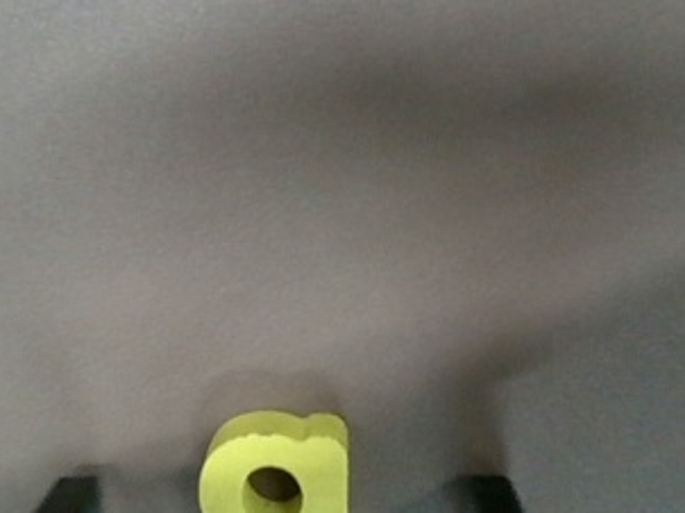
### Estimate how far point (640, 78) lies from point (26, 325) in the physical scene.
4.2 inches

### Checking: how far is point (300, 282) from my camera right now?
5.6 inches

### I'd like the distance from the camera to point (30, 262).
5.7 inches

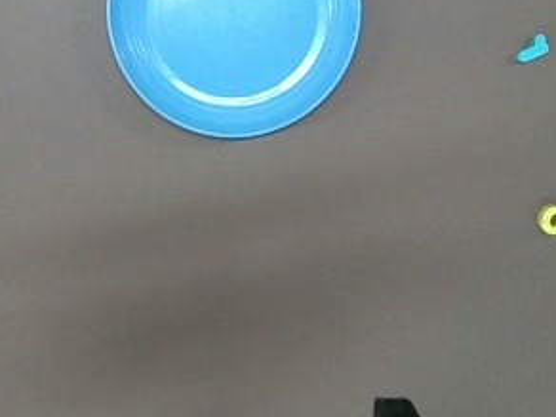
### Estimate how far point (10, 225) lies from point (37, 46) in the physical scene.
6.0 inches

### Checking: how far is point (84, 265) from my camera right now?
24.4 inches

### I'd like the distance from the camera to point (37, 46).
22.5 inches

